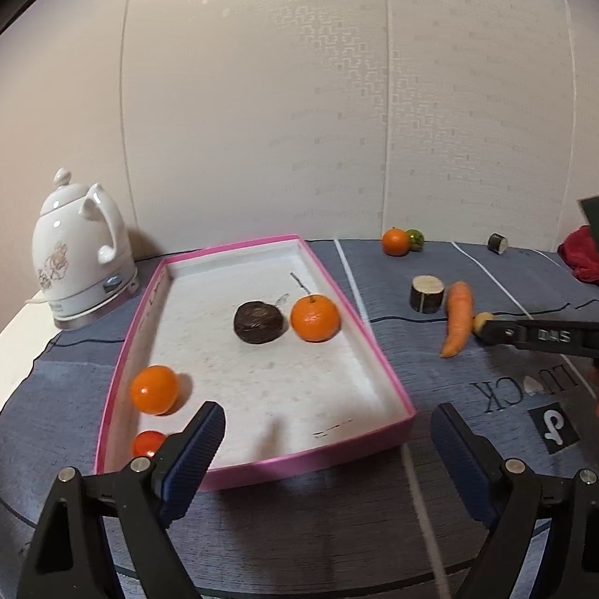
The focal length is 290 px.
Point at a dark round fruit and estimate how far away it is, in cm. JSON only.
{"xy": [258, 322], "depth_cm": 22.7}
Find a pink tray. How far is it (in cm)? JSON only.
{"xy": [255, 469], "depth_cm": 12.7}
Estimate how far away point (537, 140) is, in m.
0.322
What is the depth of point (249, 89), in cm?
27.7
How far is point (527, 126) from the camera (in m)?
0.309
